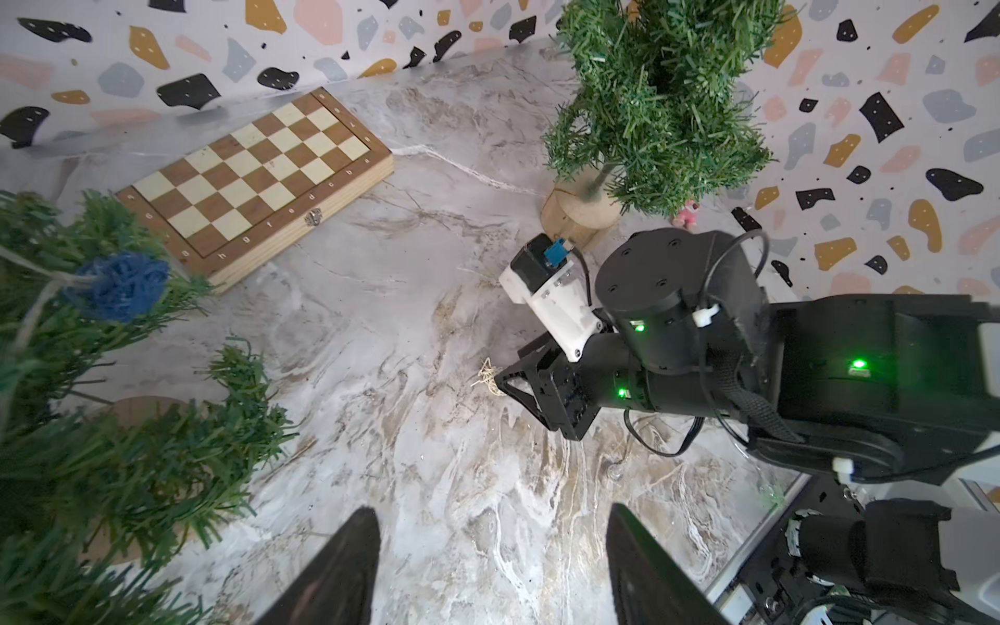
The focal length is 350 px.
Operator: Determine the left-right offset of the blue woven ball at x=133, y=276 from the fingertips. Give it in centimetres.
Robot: left: 15.7
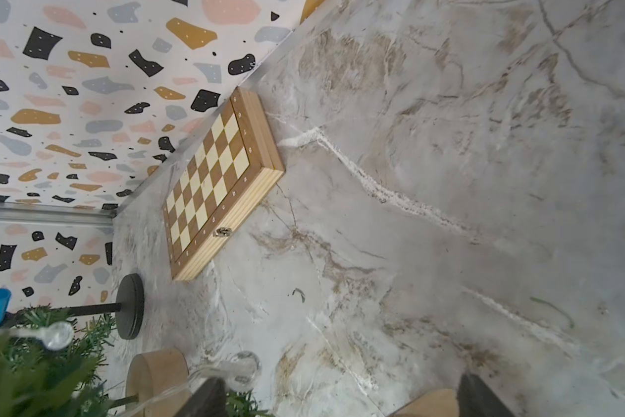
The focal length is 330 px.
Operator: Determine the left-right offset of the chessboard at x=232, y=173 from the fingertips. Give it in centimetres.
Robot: left: 13.2
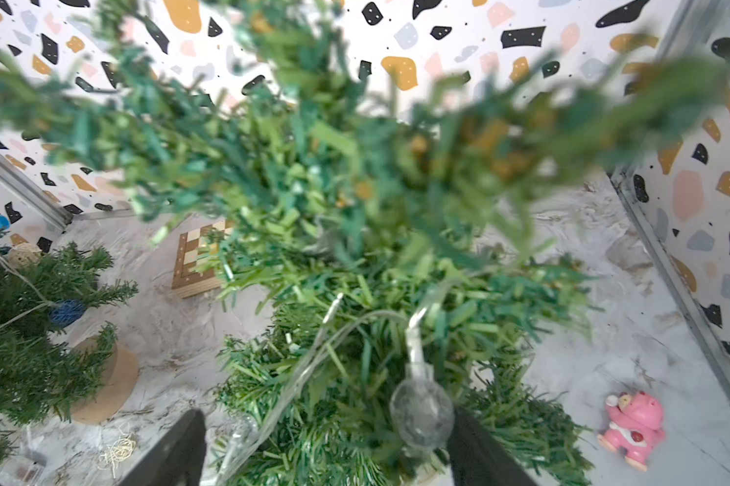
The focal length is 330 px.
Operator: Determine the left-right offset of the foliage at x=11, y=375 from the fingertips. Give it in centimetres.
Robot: left: 33.3
